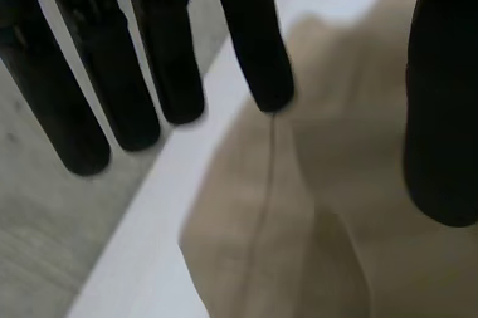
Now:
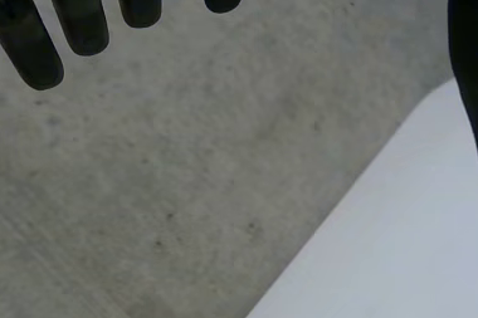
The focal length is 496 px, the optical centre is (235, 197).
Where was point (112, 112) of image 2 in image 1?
out of view
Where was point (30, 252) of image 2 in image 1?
out of view
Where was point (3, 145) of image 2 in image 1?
out of view
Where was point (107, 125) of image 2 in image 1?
out of view
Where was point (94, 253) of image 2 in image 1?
out of view
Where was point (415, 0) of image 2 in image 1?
out of view
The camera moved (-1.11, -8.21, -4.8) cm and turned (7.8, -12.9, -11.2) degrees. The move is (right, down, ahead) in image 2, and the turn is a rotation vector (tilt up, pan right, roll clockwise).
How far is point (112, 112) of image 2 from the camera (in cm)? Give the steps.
Match in image 1: out of view, so can't triangulate
Depth by eye ≈ 64.2 cm
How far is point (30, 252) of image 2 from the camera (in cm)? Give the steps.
Match in image 1: out of view, so can't triangulate
Depth by eye ≈ 56.9 cm
